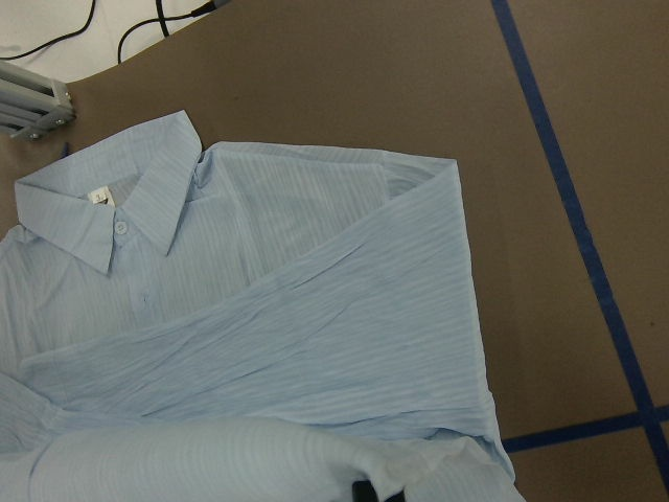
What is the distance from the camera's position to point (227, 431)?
235mm

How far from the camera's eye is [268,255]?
15.63 inches

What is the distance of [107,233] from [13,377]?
18.5cm

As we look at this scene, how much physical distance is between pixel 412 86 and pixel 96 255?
0.318 m

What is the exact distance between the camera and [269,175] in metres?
0.397

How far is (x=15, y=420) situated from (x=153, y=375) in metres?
0.173

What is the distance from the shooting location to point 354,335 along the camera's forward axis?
0.374 metres

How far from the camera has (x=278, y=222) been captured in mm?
395

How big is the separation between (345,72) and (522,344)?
0.797ft

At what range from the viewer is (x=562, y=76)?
1.090ft

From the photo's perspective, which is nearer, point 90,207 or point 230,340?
point 230,340

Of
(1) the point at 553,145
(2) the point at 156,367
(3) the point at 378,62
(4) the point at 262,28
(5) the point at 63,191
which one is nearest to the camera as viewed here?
(1) the point at 553,145

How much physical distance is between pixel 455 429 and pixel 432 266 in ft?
0.375

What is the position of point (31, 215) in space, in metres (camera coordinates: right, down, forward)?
(-0.294, -0.032, 0.467)

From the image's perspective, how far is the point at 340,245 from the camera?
1.239ft

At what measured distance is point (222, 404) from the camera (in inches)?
16.08

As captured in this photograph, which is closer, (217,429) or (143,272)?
(217,429)

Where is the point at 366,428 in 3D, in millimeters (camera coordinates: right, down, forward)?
(23, 137, 369)

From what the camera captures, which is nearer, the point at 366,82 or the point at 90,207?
the point at 366,82

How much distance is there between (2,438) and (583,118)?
1.956ft

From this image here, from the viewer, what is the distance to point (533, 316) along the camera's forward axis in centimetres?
33.6

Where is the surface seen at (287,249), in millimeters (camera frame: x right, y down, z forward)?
(-39, 0, 392)

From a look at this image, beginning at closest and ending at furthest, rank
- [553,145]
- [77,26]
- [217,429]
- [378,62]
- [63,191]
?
[217,429] → [553,145] → [378,62] → [63,191] → [77,26]
